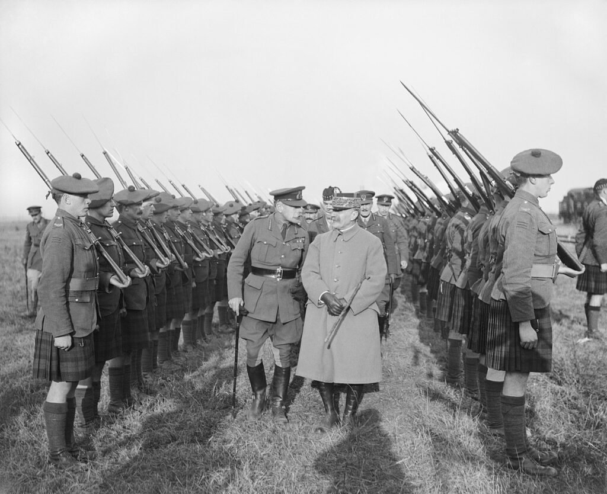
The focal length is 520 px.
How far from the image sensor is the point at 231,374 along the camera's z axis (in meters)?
6.30

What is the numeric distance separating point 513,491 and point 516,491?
0.8 inches

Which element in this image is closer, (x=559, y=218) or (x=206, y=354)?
(x=206, y=354)

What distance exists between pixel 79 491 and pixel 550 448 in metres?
3.74

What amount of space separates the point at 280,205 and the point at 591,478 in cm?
348

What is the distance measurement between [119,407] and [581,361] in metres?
5.45

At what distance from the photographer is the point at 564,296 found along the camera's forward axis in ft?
40.4

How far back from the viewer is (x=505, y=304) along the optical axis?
13.0 feet

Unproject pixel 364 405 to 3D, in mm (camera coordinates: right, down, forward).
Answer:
(631, 1647, 5371)

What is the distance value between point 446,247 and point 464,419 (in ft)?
12.4

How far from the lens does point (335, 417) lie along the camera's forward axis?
4805 mm

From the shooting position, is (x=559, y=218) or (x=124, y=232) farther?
(x=559, y=218)

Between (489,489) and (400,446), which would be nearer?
(489,489)

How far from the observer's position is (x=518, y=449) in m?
3.94

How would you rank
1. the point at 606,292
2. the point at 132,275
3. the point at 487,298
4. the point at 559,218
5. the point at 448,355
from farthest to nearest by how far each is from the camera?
the point at 559,218
the point at 606,292
the point at 448,355
the point at 132,275
the point at 487,298

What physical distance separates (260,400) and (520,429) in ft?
7.74

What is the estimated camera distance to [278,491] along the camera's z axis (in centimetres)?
365

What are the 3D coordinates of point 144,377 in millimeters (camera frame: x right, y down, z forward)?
(-1952, 1596, 6344)

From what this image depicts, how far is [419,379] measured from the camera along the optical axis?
249 inches

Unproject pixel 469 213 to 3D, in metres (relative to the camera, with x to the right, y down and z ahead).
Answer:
(2.25, -0.45, 7.02)

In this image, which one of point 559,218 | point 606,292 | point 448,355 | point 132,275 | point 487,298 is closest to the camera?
point 487,298

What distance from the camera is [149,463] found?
13.4 ft

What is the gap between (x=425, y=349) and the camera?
7855 mm
